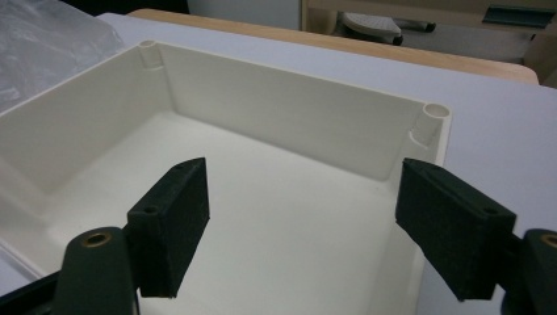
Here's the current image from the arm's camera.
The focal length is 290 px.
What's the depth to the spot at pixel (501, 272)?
Around 6.8 cm.
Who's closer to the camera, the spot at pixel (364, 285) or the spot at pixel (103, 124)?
The spot at pixel (364, 285).
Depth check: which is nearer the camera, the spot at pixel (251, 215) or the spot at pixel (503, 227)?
The spot at pixel (503, 227).
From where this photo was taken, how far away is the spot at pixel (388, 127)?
Around 22.0 cm.
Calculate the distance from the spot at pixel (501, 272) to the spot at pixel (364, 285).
Around 13.0 cm.
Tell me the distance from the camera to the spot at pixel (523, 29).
Around 110.2 cm.
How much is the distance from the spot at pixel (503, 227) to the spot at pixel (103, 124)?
Around 30.9 cm.
